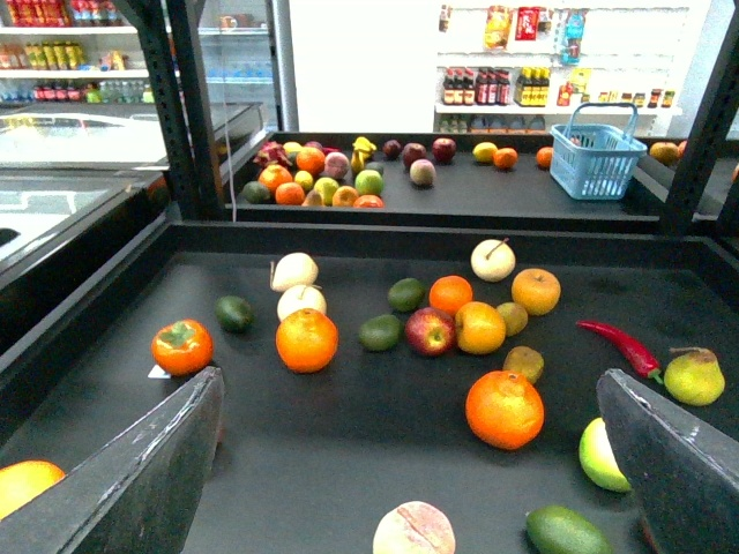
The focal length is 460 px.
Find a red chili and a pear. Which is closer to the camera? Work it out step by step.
Red chili: at (621, 343), depth ≈ 77.4 cm
Pear: at (694, 376), depth ≈ 65.9 cm
Compare the depths: 65.9 < 77.4
Closer to the camera: pear
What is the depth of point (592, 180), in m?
1.400
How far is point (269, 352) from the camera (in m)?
0.784
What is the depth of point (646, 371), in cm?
71.9
